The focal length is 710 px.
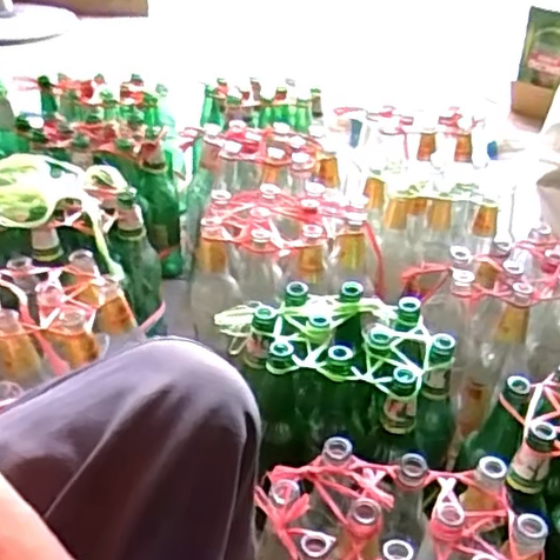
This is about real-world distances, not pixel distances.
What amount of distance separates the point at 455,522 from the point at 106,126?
883 mm

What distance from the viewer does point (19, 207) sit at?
955mm

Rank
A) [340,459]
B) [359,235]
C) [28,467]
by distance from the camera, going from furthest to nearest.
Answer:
[359,235] > [340,459] > [28,467]

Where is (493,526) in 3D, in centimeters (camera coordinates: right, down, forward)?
(18.5, 21.3, 59.0)

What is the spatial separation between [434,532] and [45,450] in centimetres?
33.0

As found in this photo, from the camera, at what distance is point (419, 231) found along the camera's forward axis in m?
1.149

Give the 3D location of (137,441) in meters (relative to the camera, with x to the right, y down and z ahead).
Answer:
(-0.082, 0.093, 0.408)

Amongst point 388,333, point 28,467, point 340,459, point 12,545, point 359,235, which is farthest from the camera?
point 359,235

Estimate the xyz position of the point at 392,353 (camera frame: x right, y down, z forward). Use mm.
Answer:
(120, 78, 746)

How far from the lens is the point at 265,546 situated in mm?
650

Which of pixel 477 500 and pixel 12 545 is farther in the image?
pixel 477 500

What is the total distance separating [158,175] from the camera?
1.215 metres

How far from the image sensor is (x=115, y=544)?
0.387 meters

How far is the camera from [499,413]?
72.3 centimetres

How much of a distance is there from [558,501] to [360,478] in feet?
0.808

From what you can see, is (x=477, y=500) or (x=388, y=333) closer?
(x=477, y=500)

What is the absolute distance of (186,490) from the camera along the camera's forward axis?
409 millimetres

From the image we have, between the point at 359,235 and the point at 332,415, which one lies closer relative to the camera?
the point at 332,415

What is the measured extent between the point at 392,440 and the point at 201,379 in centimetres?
38.7

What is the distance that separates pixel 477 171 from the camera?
3.775 ft

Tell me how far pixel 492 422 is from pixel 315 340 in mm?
210

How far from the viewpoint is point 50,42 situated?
2577 millimetres

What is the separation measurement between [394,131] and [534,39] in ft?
2.982
